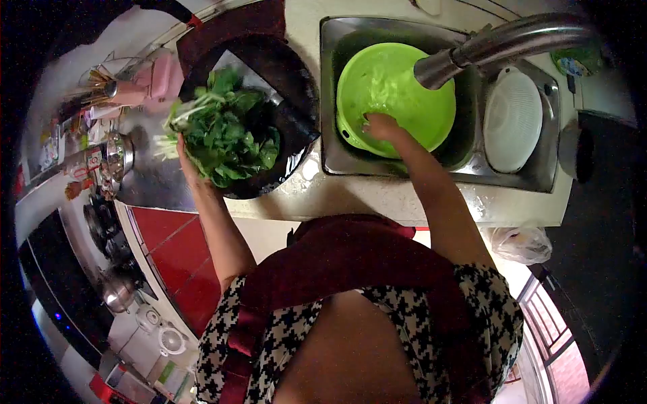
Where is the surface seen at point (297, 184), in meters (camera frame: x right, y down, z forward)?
(-0.075, -0.048, 0.467)

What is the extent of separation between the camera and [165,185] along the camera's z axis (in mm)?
522

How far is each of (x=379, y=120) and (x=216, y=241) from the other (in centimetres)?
45.3

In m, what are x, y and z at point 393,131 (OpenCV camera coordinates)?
(0.144, -0.170, 0.437)

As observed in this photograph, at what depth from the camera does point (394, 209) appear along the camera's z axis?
0.452 metres

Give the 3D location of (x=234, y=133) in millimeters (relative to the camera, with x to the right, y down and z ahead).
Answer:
(-156, -116, 294)

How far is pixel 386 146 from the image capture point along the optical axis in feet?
1.642

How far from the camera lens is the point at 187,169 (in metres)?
0.317

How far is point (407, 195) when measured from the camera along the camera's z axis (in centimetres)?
44.5

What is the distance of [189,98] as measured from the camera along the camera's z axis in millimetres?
332

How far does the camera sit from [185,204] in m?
0.550

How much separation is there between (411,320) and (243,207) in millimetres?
479

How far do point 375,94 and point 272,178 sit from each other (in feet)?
1.142

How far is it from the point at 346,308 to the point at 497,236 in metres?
0.583

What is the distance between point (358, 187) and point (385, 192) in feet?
0.207

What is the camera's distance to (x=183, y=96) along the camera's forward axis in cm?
34.4

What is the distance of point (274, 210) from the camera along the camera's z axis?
0.504 meters
